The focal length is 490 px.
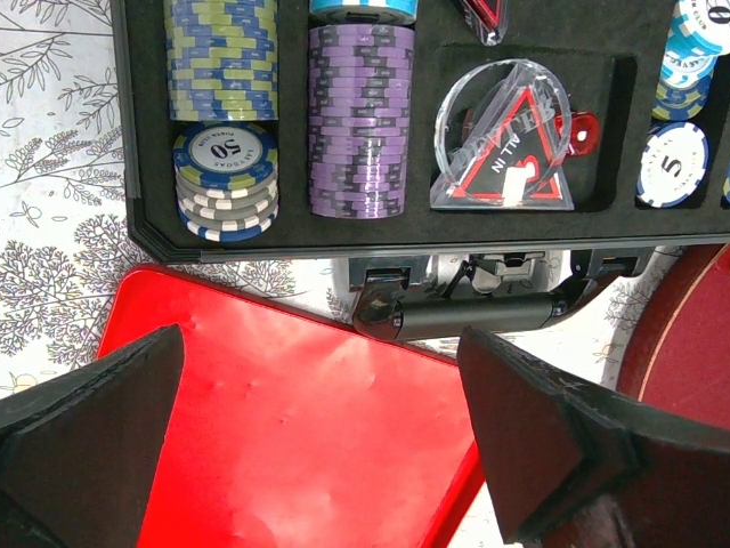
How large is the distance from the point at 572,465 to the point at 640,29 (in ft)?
0.67

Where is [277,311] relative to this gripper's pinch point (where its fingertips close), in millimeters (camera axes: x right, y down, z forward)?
(-32, -1, 100)

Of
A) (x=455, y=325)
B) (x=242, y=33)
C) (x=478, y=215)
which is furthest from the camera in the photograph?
(x=455, y=325)

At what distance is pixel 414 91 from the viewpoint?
194 millimetres

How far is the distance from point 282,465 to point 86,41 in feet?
0.79

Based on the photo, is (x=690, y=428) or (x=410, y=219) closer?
(x=690, y=428)

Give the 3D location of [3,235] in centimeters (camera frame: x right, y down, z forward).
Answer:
(-16.6, -1.8, 21.3)

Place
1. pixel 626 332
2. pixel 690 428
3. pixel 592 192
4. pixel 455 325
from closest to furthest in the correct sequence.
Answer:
1. pixel 690 428
2. pixel 592 192
3. pixel 455 325
4. pixel 626 332

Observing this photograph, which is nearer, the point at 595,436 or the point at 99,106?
the point at 595,436

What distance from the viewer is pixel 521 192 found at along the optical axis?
221 mm

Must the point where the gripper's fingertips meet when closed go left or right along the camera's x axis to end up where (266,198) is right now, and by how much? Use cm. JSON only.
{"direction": "left", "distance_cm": 2.5}

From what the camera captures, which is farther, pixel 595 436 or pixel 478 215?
pixel 478 215

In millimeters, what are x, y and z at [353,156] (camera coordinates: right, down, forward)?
(-5, -43, 181)

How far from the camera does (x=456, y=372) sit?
0.30 metres

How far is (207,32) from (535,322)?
0.724 ft

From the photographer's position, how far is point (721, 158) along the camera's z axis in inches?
9.74

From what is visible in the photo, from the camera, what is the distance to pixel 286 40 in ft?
0.58

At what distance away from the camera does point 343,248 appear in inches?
8.10

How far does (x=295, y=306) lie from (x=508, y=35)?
0.16 metres

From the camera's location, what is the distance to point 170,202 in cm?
18.4

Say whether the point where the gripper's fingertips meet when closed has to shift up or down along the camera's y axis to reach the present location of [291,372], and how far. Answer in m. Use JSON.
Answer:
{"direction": "down", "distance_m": 0.035}

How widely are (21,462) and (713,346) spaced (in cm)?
40.9

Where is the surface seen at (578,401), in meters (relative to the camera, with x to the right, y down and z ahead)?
(0.038, 0.023, 0.090)

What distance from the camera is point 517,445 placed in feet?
0.36

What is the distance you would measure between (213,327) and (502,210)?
15.4cm

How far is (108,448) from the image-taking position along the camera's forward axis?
9.5 centimetres

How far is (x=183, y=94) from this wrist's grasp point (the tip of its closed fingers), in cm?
9.6
